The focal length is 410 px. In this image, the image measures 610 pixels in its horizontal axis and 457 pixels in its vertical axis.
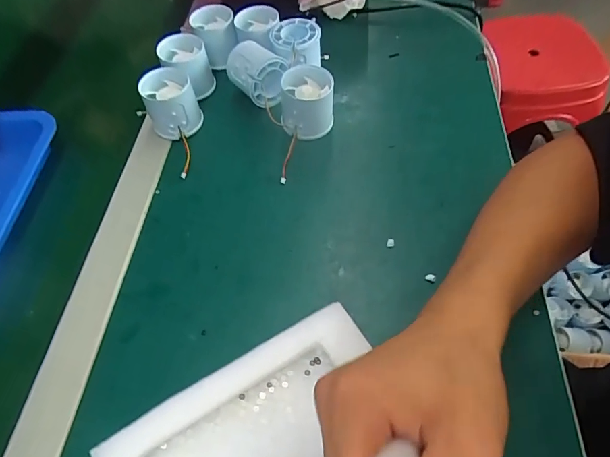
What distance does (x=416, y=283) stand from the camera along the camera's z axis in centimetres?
33.6

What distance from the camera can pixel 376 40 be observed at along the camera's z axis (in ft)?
1.77

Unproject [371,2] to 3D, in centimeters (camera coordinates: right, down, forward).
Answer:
(8.1, -27.7, 50.8)

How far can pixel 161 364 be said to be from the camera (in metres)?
0.32

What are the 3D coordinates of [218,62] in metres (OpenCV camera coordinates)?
(-0.103, -0.199, 0.497)

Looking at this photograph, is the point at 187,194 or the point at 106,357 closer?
the point at 106,357

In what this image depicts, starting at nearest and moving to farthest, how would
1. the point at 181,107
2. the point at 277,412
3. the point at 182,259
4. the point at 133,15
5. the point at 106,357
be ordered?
the point at 277,412, the point at 106,357, the point at 182,259, the point at 181,107, the point at 133,15

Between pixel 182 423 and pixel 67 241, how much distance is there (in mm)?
1246

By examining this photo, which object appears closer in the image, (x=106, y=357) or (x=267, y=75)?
(x=106, y=357)

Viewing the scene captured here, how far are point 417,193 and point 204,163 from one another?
8.49 inches

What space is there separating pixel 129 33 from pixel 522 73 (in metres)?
1.19

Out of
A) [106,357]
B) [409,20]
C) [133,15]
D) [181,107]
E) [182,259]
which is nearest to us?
[106,357]

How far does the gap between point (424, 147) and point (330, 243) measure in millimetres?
152

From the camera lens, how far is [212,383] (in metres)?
0.28

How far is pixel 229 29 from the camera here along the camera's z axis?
0.47 meters

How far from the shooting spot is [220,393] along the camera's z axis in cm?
28.2

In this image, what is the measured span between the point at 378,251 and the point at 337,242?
0.04 m

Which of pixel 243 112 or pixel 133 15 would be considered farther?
pixel 133 15

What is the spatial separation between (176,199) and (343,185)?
0.16 meters

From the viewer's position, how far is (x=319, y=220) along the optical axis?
0.38 meters

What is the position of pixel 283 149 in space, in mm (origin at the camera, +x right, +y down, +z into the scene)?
(-22, -83, 436)

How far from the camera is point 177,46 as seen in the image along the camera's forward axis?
0.47 meters

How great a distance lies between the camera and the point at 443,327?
20.1cm
